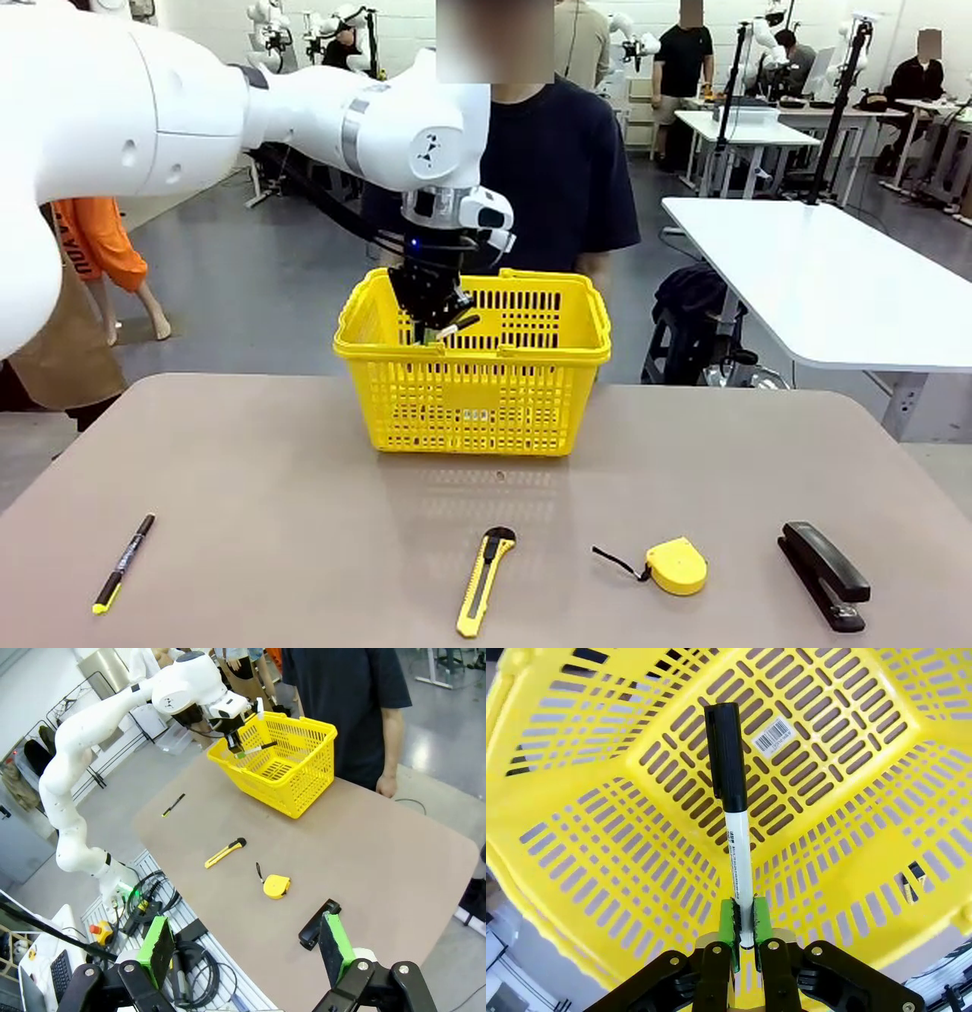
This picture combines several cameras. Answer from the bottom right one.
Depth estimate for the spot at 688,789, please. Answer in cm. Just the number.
29.2
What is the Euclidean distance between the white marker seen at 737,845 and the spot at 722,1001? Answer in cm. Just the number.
7.0
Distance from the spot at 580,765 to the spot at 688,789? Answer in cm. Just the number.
11.8
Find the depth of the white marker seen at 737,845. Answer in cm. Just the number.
12.6
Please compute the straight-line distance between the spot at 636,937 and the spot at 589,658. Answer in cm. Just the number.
19.3
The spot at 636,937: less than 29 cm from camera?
Yep.
